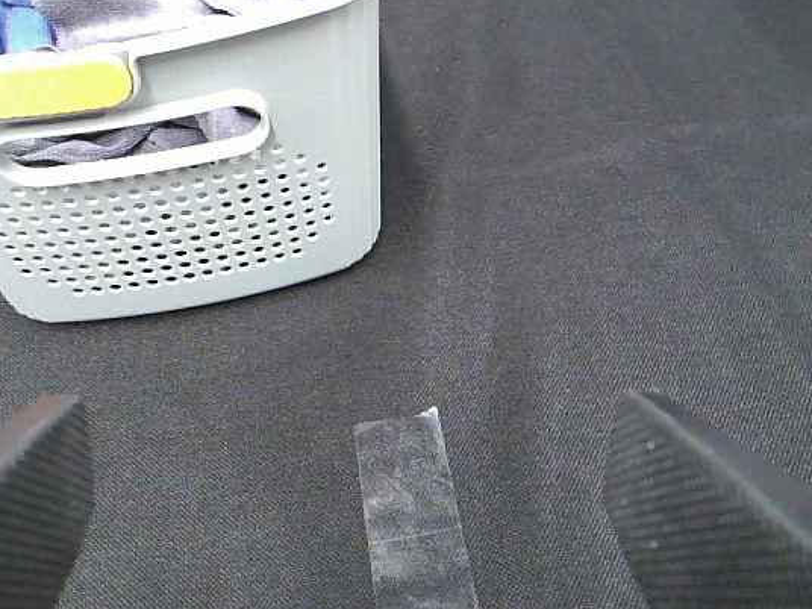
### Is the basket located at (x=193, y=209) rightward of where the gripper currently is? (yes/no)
no

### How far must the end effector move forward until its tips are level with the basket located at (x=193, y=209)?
265 millimeters

